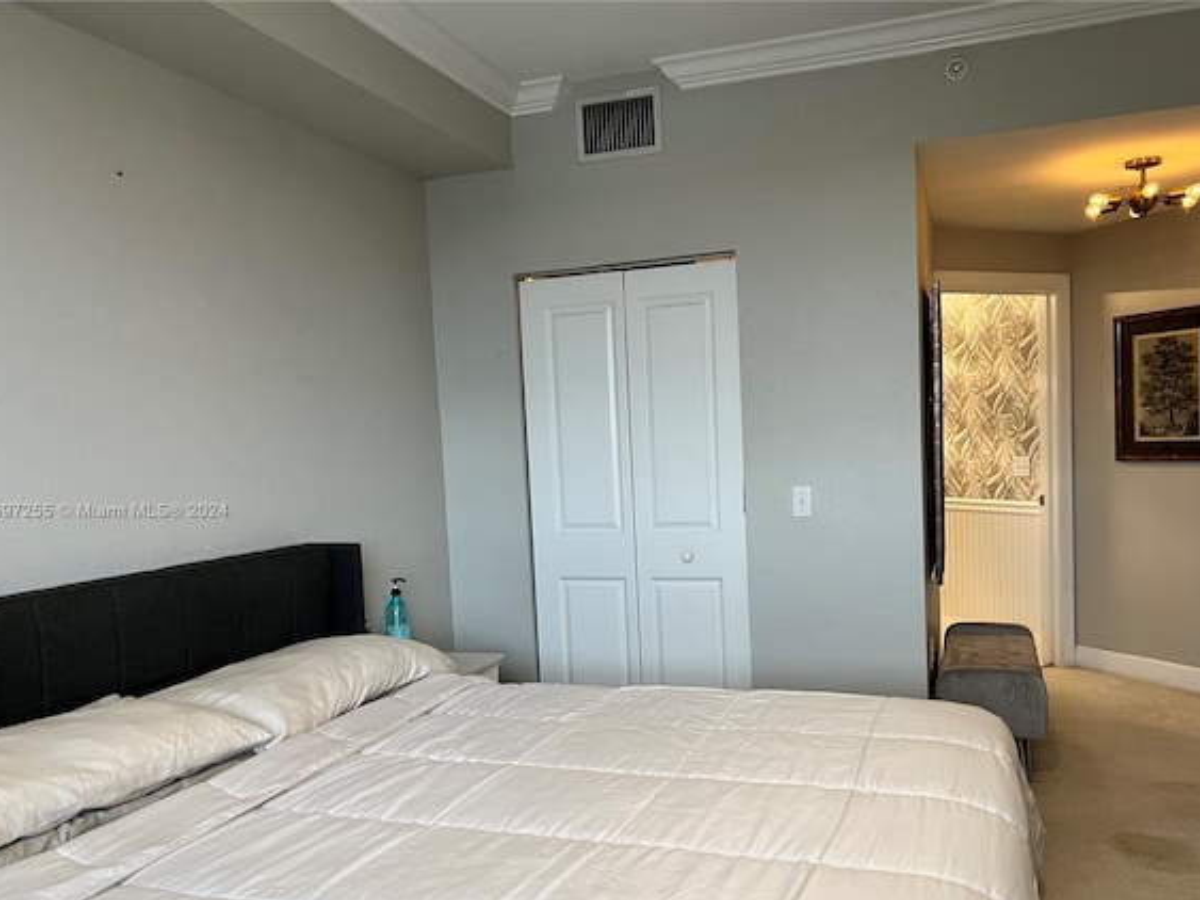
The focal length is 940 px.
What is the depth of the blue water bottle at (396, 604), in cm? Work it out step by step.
Edges: (397, 577), (397, 638)
Physical size ≈ 21.6 cm
Size in the image = 638 - 577 = 61 px
Depth = focal length × physical size / size in the image = 940 × 21.6 / 61 = 332.9 cm
